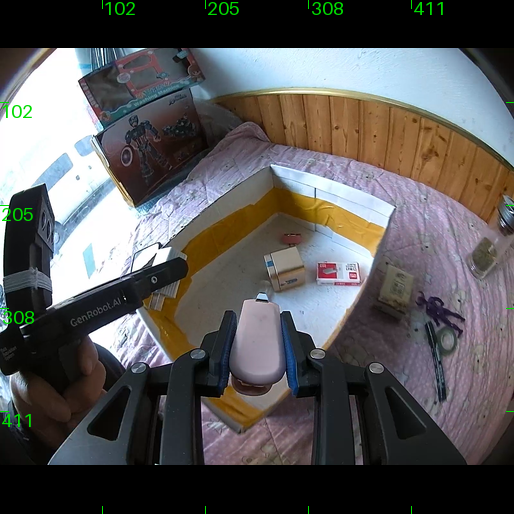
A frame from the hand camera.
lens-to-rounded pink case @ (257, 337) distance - 9.9 centimeters
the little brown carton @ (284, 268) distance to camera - 27.2 centimeters
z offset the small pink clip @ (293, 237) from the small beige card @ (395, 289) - 10.8 centimeters
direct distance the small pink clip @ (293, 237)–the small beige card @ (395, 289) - 19.6 centimeters
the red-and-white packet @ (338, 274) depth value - 28.3 centimeters
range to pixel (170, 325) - 25.4 centimeters
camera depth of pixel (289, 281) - 28.2 centimeters
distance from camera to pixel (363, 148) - 45.7 centimeters
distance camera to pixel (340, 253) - 32.0 centimeters
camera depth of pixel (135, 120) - 43.6 centimeters
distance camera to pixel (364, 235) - 27.7 centimeters
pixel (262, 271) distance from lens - 33.3 centimeters
